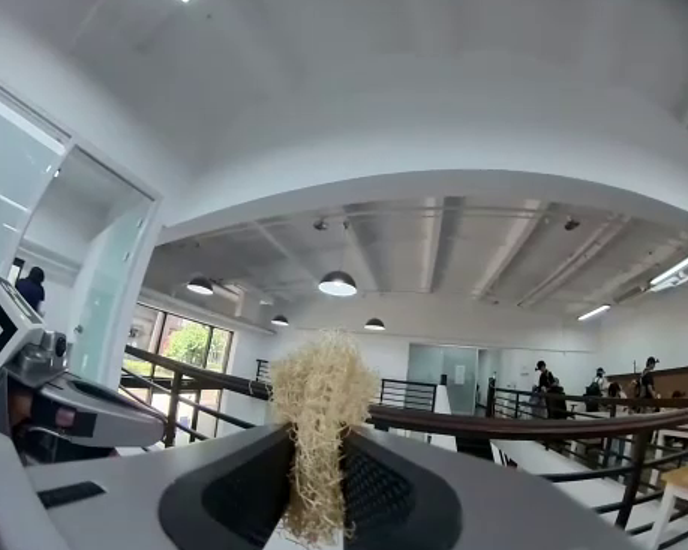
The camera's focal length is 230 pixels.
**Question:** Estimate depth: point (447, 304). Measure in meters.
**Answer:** roughly 5.932 meters

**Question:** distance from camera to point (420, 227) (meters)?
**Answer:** roughly 4.064 meters

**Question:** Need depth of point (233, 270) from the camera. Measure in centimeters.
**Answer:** roughly 563.2 centimeters

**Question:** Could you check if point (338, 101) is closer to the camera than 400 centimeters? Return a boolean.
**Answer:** true

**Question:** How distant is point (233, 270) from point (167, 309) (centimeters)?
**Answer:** roughly 195.3 centimeters

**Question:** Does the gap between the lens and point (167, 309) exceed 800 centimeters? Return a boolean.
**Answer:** false

